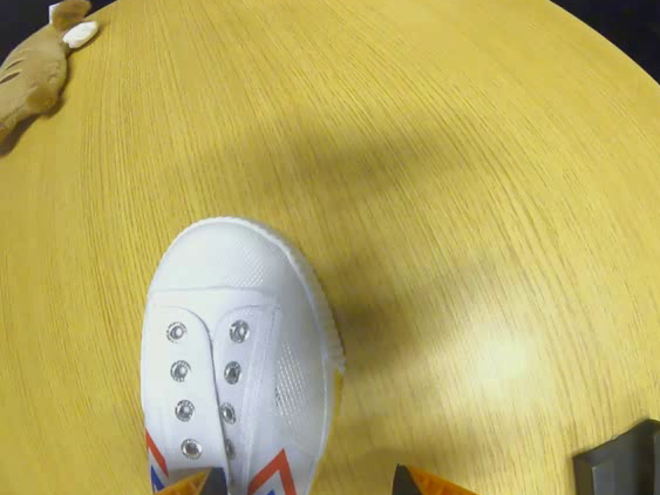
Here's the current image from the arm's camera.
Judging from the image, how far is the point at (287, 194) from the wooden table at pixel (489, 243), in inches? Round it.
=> approx. 4 inches
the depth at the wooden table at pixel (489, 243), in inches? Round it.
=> approx. 7 inches
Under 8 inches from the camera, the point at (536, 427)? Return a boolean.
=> true
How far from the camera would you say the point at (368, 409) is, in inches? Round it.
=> approx. 6 inches
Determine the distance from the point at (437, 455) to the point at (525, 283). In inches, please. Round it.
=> approx. 4 inches
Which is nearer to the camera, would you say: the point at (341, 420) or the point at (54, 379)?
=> the point at (341, 420)
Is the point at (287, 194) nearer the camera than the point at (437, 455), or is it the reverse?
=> the point at (437, 455)
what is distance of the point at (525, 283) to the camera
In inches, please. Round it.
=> approx. 6 inches
